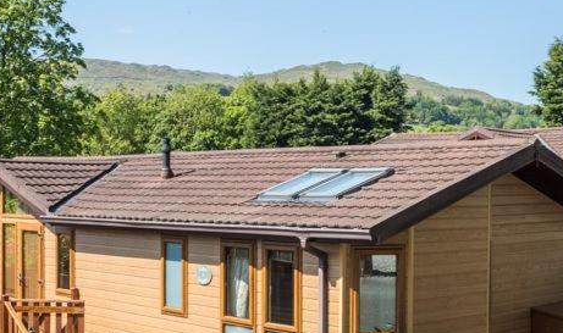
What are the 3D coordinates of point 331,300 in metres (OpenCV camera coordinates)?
(0.68, 1.82, 11.12)

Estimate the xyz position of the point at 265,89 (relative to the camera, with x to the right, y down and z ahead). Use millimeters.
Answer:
(-1238, -5886, 63546)

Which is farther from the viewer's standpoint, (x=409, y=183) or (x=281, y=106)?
(x=281, y=106)

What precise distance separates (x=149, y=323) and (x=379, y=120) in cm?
4659

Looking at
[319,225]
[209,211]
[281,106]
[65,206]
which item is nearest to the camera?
[319,225]

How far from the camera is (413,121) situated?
6506 cm

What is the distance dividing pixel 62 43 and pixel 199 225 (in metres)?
22.9

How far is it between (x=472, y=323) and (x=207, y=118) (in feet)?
197

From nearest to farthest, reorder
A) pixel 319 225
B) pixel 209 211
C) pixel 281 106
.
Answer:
pixel 319 225, pixel 209 211, pixel 281 106

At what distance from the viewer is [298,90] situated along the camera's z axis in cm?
6198

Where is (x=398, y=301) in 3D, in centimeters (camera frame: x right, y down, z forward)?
(162, 187, 1143)

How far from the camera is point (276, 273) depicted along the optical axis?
11.9m

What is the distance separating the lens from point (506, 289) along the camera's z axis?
13.2 meters

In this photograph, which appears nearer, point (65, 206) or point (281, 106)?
point (65, 206)

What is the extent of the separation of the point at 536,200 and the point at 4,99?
2251 cm

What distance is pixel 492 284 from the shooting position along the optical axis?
1298cm

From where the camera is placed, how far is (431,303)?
1182 cm

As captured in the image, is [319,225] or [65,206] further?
[65,206]

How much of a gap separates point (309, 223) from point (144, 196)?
15.1 ft

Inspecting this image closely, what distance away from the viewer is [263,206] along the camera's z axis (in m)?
12.3

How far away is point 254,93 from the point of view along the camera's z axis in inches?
2566

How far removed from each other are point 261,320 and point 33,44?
2313 cm

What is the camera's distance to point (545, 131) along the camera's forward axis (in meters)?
28.7
